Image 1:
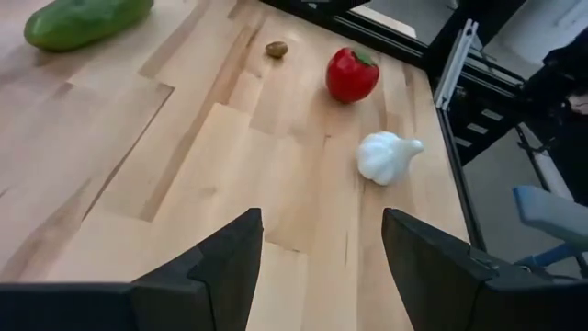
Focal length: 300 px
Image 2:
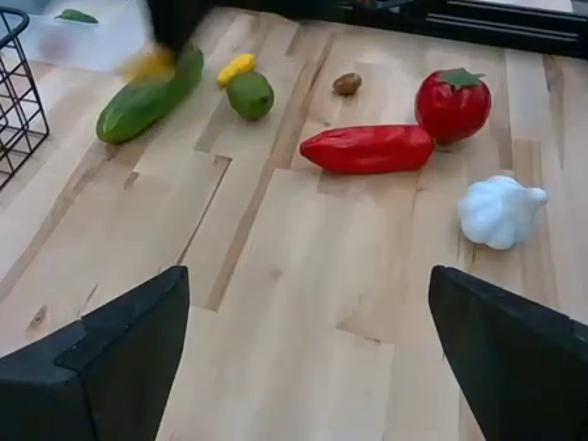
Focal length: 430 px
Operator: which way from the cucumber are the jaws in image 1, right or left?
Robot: Right.
